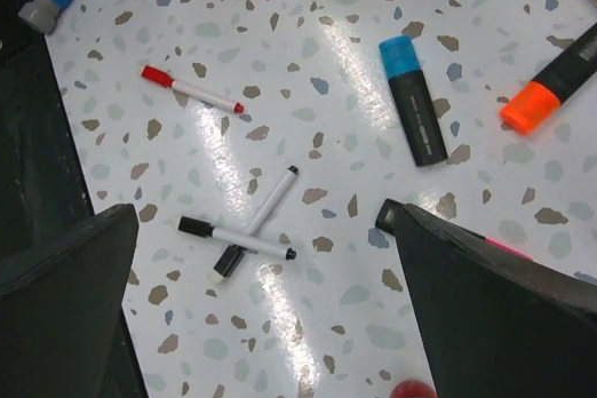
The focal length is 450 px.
If this photo were flipped left-to-right, would the blue-capped black marker at <412, 97> appear to the right or left of the orange highlighter at <564, 74>? Answer in JSON.
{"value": "right"}
Pushed sideways the short way to the frame's border, which border does the orange highlighter at <564, 74> hit, left or right? Answer in JSON.
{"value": "right"}
Would the blue-capped black marker at <412, 97> be left of centre in a horizontally flipped copy of this image? Answer in JSON.
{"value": "yes"}
